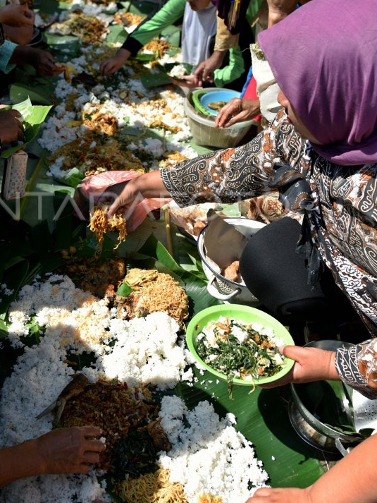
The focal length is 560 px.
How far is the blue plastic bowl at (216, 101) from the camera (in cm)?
370.5
